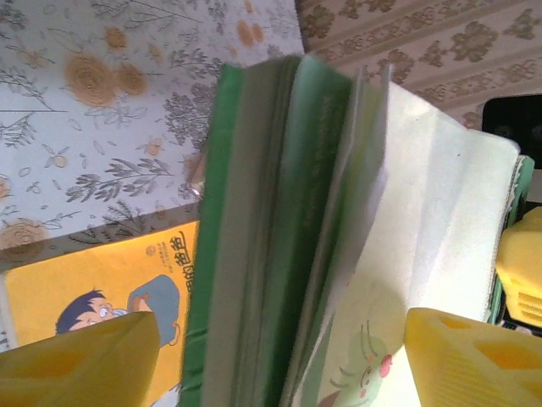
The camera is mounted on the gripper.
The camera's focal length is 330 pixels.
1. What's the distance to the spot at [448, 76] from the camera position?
603 mm.
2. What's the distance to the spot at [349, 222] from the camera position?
62 mm.
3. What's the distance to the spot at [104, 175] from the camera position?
281 mm.
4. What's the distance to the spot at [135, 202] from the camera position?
303 mm.
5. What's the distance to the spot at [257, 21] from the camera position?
529 mm.
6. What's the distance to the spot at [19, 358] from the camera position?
66 mm.
